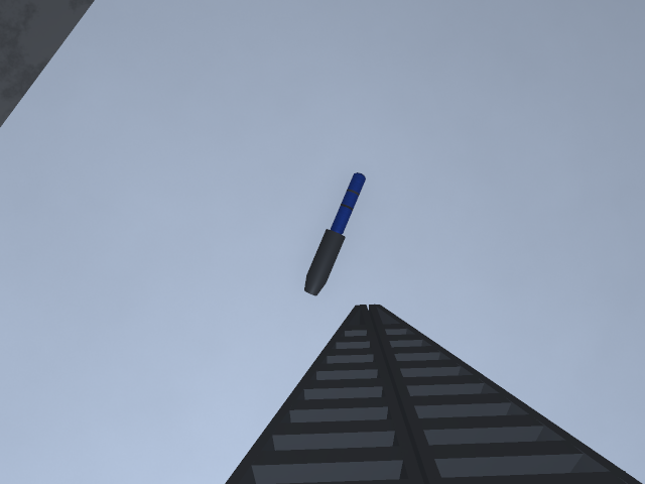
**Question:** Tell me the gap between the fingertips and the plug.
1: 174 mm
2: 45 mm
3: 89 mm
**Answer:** 2

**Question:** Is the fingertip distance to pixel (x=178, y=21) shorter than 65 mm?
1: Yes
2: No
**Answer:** 2

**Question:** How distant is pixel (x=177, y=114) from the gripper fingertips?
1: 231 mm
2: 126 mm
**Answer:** 2

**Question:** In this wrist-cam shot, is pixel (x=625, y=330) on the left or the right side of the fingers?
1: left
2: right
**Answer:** 2

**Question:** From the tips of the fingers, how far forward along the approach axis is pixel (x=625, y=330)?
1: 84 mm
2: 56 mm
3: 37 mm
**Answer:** 3

